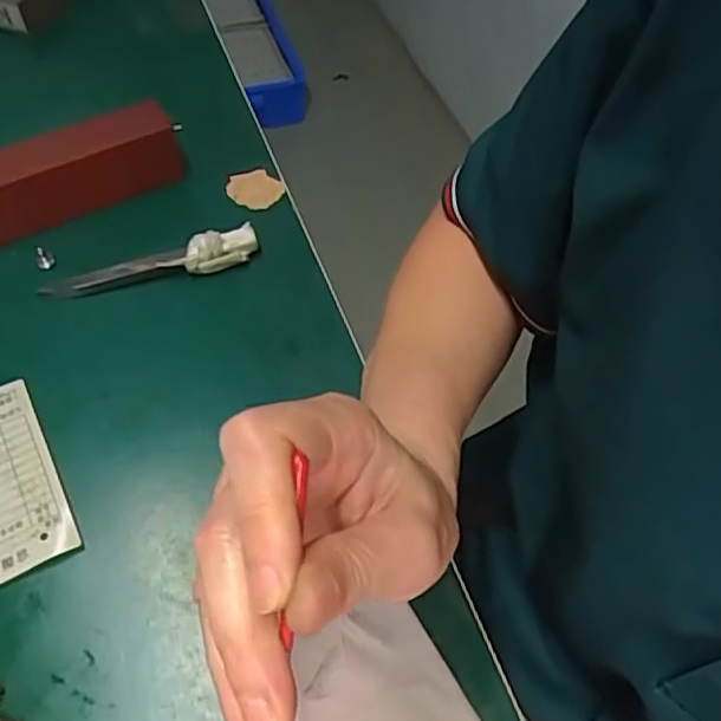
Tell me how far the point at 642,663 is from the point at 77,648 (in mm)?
205

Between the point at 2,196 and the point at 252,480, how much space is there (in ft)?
0.859

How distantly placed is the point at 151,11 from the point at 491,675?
43.4cm

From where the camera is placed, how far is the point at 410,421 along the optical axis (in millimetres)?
264

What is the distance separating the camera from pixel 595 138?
23.0cm

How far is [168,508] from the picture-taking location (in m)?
0.299

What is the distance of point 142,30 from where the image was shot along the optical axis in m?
0.451

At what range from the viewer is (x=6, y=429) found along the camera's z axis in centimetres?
31.1

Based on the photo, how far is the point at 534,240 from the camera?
0.303 metres

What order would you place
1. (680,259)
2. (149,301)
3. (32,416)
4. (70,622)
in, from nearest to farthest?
(680,259), (70,622), (32,416), (149,301)

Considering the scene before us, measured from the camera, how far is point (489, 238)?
1.089 feet

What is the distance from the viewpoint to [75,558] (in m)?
0.287

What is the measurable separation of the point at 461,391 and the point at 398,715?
0.128 metres

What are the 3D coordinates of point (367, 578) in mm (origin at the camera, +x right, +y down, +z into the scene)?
(2, 54, 175)

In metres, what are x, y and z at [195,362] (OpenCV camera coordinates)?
(-0.081, 0.001, 0.343)

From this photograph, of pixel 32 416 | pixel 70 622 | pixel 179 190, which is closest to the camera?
pixel 70 622

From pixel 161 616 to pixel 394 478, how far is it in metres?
0.136

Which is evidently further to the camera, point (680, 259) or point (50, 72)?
point (50, 72)

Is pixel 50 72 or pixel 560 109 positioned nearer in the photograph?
pixel 560 109

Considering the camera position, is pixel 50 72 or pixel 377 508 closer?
pixel 377 508

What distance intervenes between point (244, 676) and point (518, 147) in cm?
24.0

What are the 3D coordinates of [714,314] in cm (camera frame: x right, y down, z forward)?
(9.3, -1.2, 18.3)

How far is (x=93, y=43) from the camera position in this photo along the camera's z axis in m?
0.444
